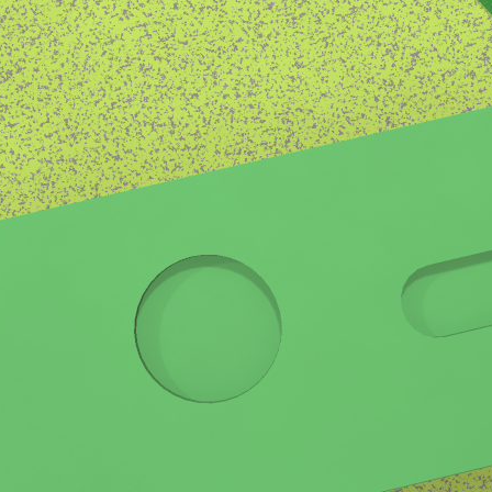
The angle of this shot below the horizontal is 86 degrees.
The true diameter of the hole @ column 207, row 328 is 50 millimetres.
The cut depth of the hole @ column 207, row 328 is 4 millimetres.
